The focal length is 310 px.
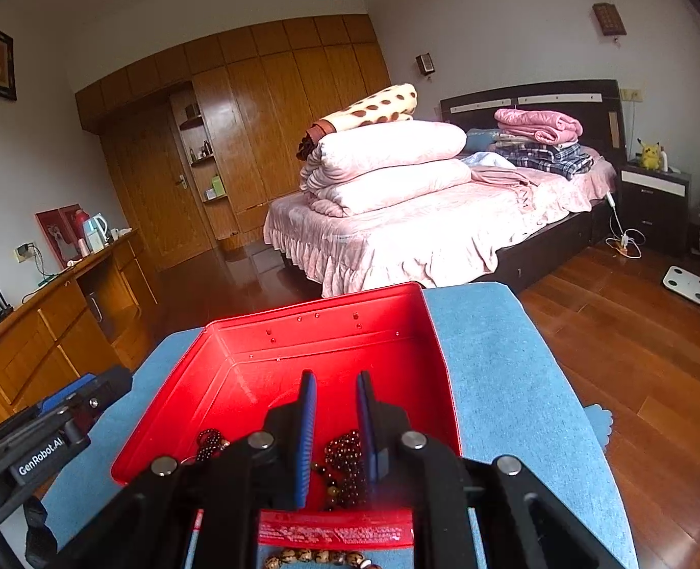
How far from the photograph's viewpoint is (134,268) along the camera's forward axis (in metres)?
1.823

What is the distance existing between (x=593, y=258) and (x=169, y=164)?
4.094 meters

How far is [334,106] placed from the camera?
10.565 feet

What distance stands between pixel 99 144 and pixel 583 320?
15.189ft

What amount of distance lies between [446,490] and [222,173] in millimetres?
3462

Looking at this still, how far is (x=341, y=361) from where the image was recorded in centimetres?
33.1

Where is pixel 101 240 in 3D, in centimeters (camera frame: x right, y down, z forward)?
(-152.1, -30.2, 147.2)

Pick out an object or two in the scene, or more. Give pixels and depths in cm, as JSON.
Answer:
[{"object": "red tin", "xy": [334, 327], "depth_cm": 33.6}, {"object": "blue table", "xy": [502, 378], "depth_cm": 25.0}]

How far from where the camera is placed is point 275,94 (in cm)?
291.8

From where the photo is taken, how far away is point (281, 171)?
323.5 cm

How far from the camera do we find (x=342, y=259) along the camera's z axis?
1.055 m

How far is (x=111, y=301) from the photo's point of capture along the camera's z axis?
1.534m

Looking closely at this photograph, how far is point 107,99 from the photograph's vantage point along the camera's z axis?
7.026ft

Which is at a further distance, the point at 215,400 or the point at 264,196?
the point at 264,196

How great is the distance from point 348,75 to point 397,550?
401.1 centimetres

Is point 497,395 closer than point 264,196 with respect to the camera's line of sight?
Yes

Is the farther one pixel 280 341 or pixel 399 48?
pixel 399 48

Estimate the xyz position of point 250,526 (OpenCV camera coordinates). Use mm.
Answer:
(-19, 47, 45)
